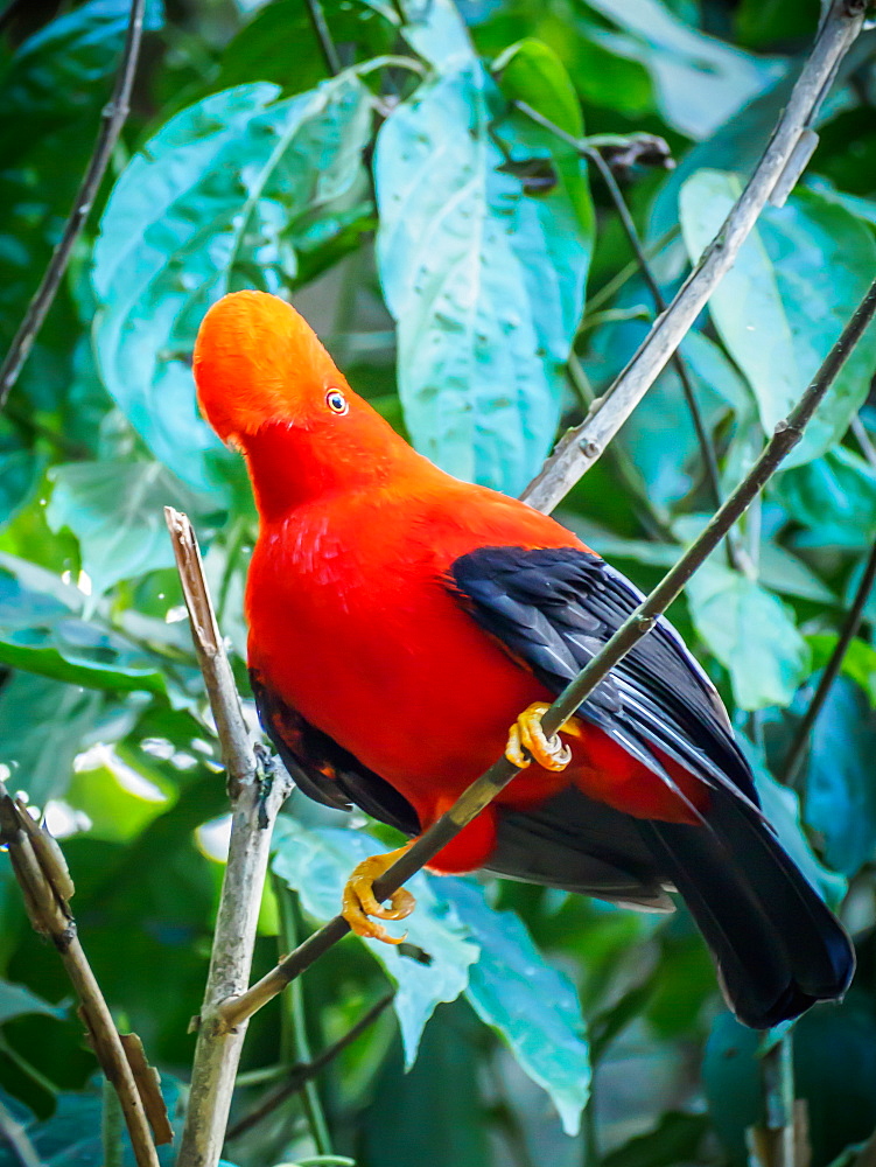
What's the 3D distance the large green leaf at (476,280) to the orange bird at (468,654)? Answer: 0.18 m
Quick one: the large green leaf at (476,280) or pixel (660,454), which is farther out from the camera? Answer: Pixel (660,454)
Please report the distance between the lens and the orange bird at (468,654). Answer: 0.53 m
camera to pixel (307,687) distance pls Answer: 0.53 m
